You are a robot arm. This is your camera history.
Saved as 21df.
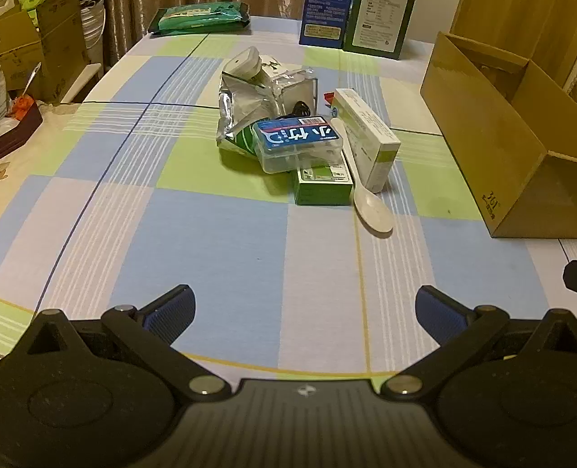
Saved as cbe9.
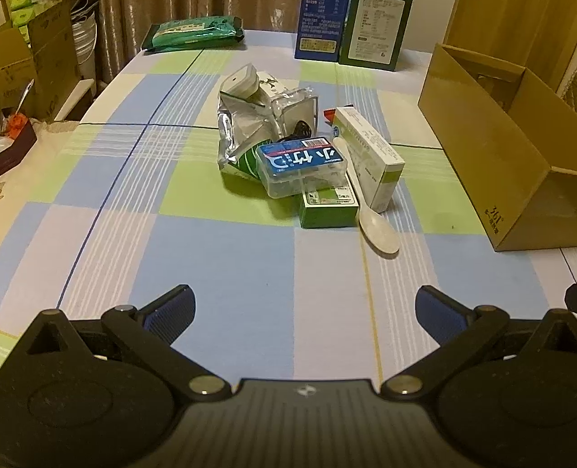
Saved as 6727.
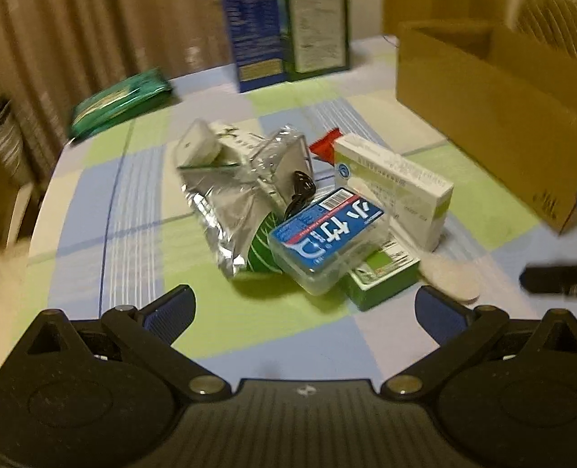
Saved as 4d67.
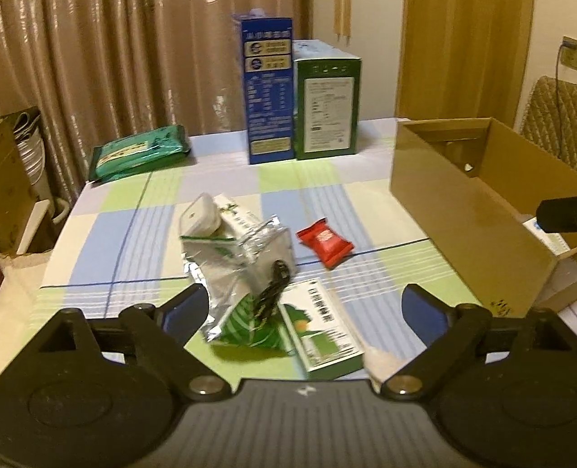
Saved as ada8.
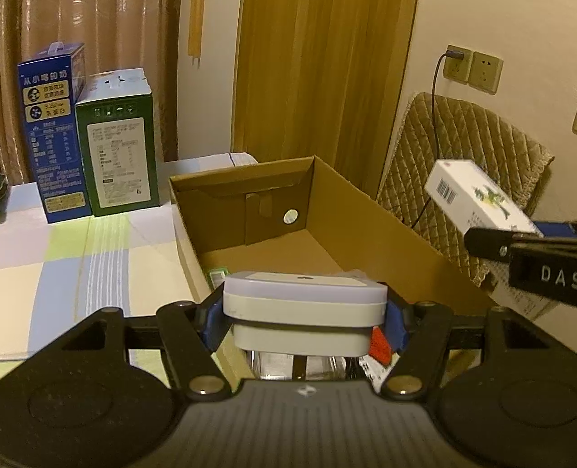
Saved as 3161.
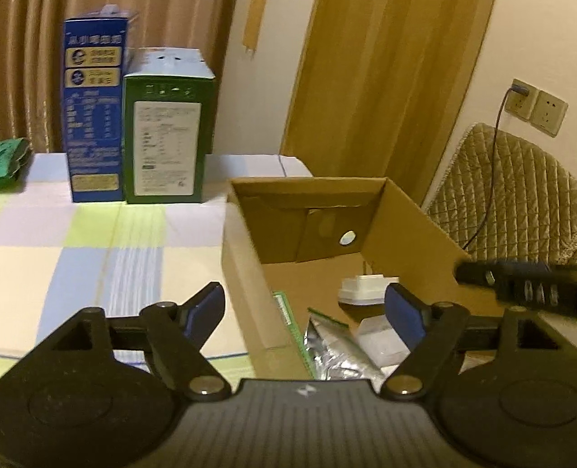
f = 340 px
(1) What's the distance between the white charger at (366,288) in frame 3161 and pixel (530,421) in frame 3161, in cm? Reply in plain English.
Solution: Best guess: 33.6 cm.
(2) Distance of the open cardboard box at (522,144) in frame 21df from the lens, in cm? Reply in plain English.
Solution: Roughly 27.2 cm.
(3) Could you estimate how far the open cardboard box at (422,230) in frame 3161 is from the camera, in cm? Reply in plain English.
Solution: I'd estimate 36.2 cm.
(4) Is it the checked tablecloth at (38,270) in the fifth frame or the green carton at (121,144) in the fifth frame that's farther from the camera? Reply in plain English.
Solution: The green carton is further away.
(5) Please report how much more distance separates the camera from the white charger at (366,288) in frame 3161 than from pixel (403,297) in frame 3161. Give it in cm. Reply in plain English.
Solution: The white charger at (366,288) in frame 3161 sits 25.9 cm further back.
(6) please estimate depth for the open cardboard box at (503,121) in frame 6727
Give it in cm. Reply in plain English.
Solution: 28.7 cm, roughly.
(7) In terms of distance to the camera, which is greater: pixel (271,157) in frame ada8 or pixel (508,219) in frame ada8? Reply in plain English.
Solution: Pixel (271,157) in frame ada8 is further.
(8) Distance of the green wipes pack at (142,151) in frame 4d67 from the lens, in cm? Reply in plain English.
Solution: Roughly 59.0 cm.
